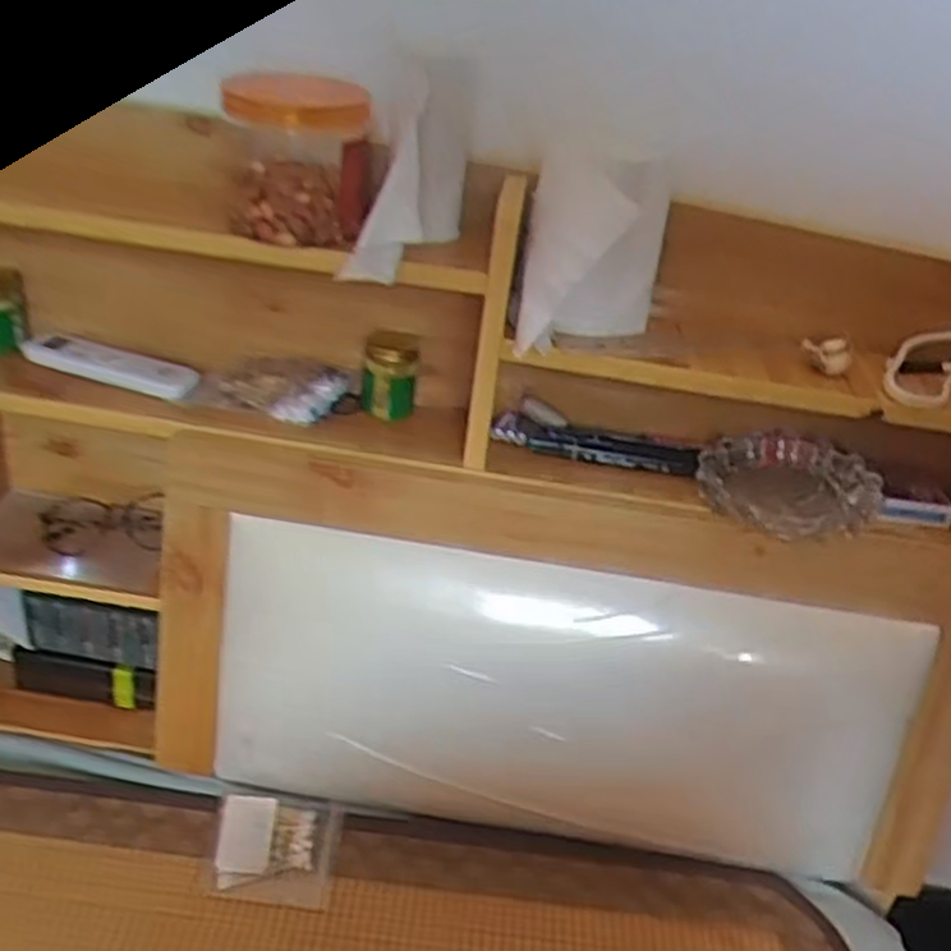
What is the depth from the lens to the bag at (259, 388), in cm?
75.1
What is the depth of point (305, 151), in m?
0.601
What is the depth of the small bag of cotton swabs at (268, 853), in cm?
74.9
